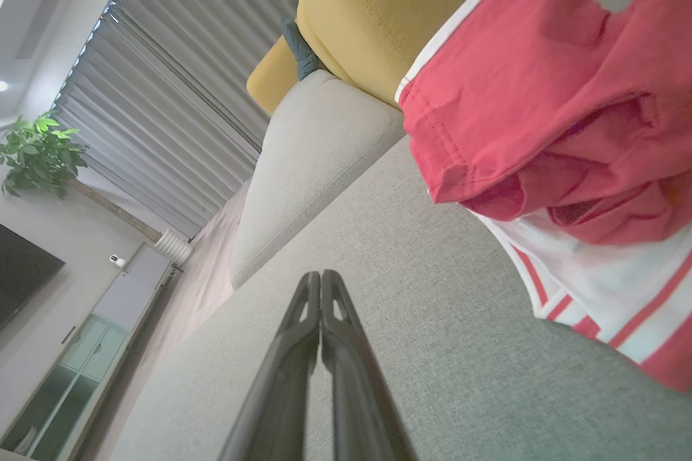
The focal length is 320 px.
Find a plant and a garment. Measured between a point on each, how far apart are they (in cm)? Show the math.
Plant: pixel (38, 154), depth ≈ 285.0 cm
Garment: pixel (580, 147), depth ≈ 12.6 cm
Difference across the image ≈ 285.5 cm
Depth difference = 285.0 − 12.6 = 272.4 cm
Straight-line distance = √(difference across the image² + depth difference²) = √(285.5² + 272.4²) = 394.6 cm
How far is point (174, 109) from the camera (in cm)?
352.4
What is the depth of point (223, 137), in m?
3.711
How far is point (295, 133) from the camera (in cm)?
110.7
